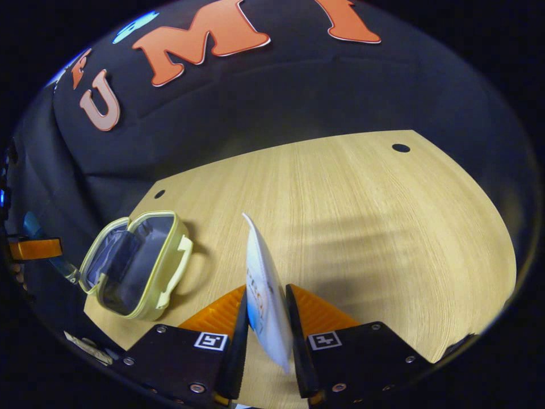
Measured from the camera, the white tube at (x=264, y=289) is 9.5 cm away.
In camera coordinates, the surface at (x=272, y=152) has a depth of 57.0 cm.
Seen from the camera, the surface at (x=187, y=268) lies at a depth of 31.1 cm.
